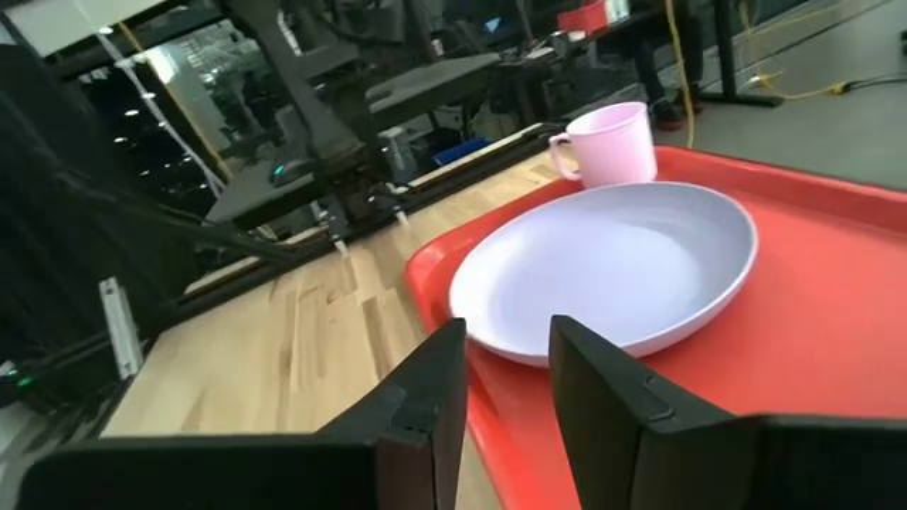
Which thirds line would the pink cup @ 610,135 have to cross the centre of the frame to reach: left or right?
Answer:
Left.
Scanning the camera image from right to left, does the pink cup @ 610,135 show up earlier than the gripper?
Answer:
Yes.
